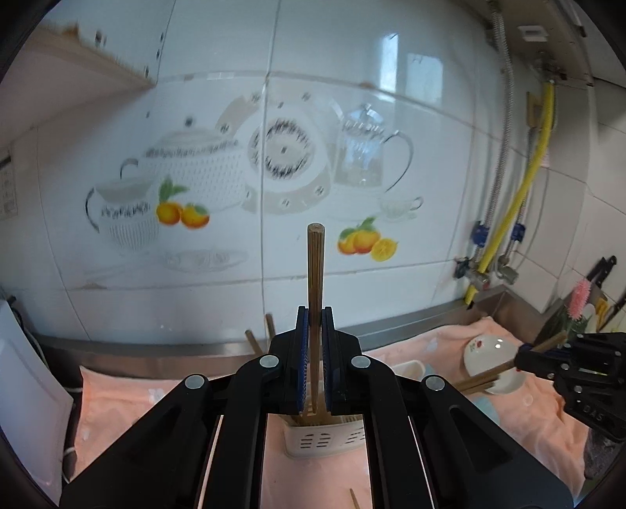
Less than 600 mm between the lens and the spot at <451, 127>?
yes
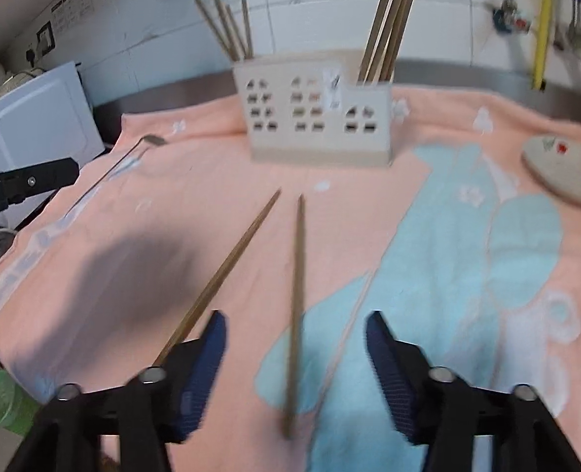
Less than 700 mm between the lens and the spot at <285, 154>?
yes
